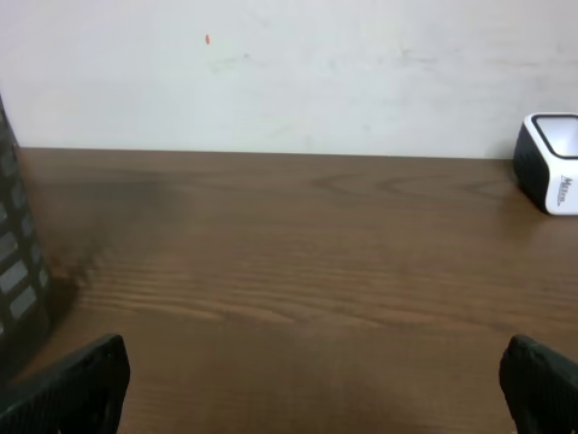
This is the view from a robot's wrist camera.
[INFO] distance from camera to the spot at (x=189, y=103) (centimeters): 60
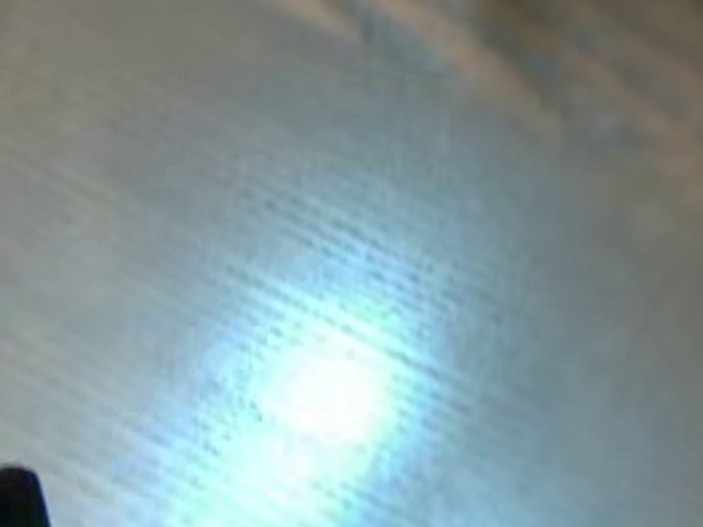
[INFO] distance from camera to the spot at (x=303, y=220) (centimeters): 24
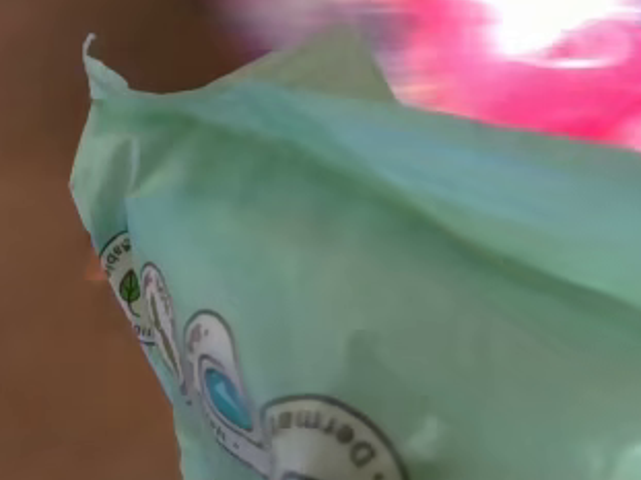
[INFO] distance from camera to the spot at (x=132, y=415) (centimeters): 22
